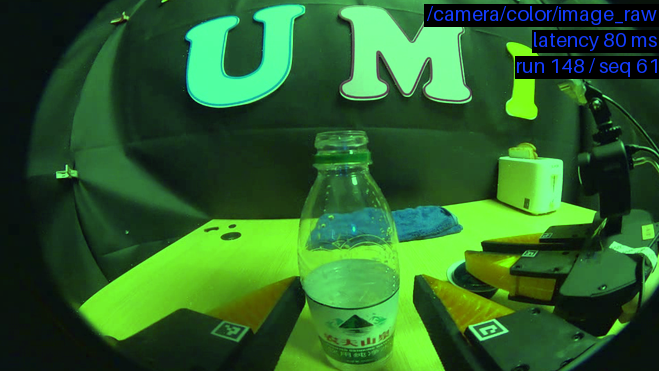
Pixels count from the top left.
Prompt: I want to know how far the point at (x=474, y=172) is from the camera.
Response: 56.2 centimetres

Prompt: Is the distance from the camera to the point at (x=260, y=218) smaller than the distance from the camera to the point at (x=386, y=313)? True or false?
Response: false

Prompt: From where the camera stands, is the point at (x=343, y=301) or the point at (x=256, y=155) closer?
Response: the point at (x=343, y=301)

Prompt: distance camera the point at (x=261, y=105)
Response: 47.0 centimetres

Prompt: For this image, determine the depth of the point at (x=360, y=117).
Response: 49.1 centimetres

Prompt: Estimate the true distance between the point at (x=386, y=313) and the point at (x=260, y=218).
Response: 52.6 centimetres

